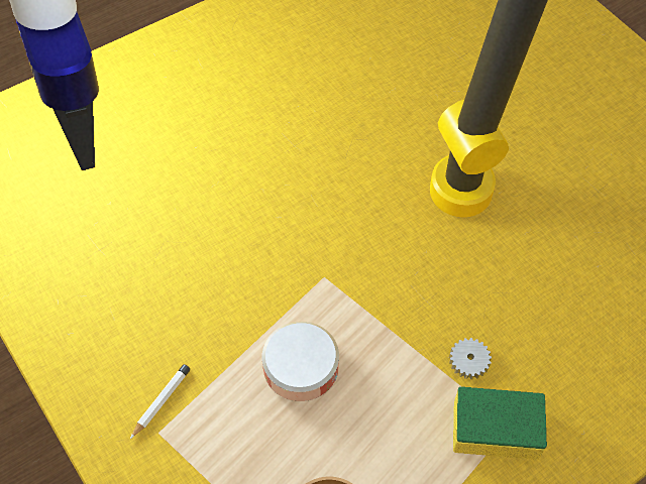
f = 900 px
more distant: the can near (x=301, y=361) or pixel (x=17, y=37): pixel (x=17, y=37)
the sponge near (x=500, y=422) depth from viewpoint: 94 cm
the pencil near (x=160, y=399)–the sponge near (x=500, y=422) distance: 37 cm
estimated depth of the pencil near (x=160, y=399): 99 cm
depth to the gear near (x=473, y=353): 101 cm
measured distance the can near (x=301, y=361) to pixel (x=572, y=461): 31 cm
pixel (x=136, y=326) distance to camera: 105 cm
